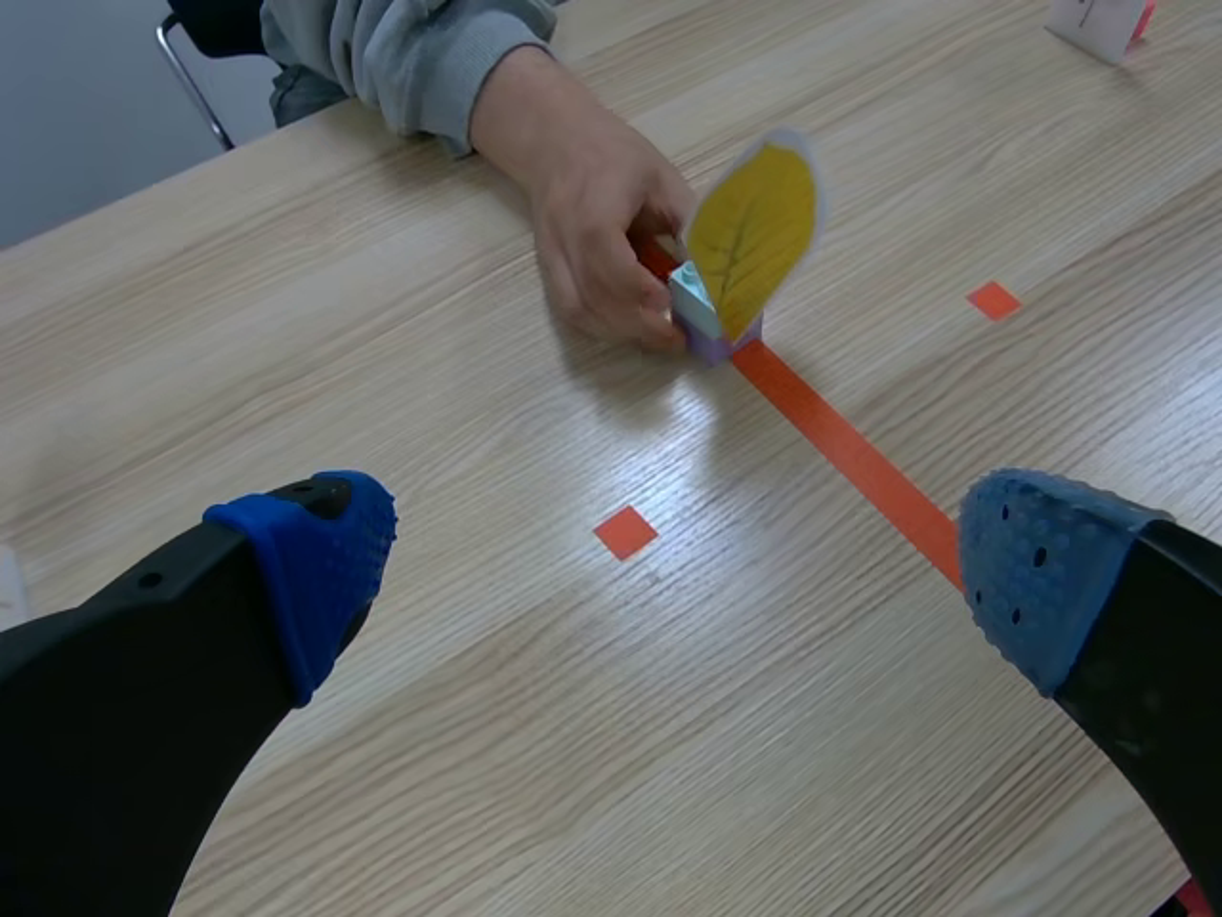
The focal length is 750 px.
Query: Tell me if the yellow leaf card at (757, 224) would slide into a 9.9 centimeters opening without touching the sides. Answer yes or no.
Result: yes
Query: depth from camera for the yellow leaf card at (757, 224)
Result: 29.5 centimeters or so.
